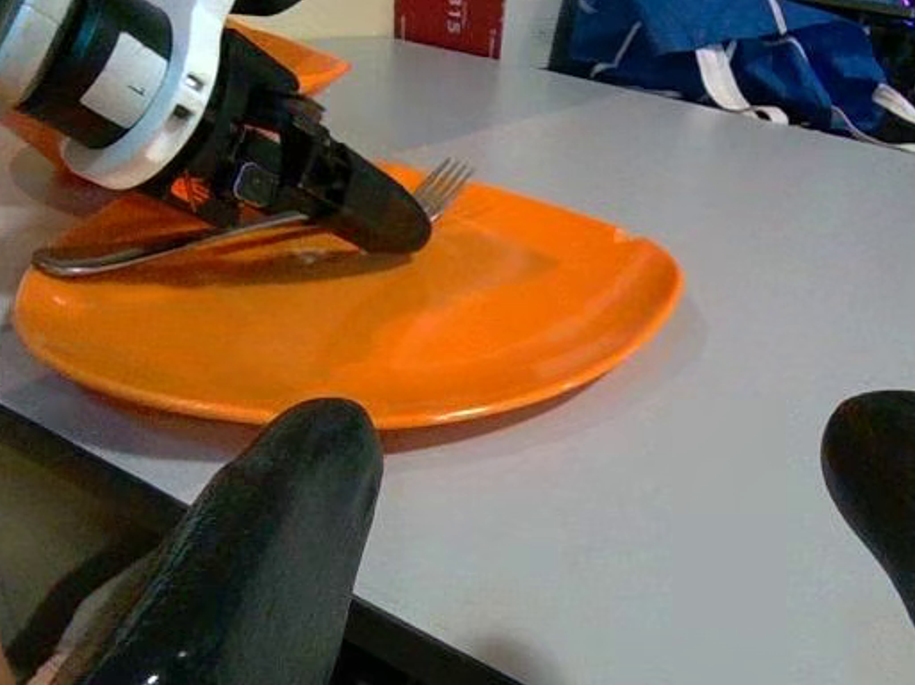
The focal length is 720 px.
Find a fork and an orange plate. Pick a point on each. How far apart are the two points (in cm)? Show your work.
Fork: pixel (239, 227), depth ≈ 25.8 cm
Orange plate: pixel (489, 311), depth ≈ 27.2 cm
Difference across the image ≈ 9.3 cm
Depth difference = 27.2 - 25.8 = 1.4 cm
Total distance = sqrt(difference across the image^2 + depth difference^2) = sqrt(9.3^2 + 1.4^2) = 9.4 cm
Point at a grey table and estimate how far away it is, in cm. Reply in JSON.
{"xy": [746, 421], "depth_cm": 22.7}
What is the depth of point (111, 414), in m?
0.19
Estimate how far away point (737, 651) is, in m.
0.15
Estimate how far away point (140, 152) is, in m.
0.20
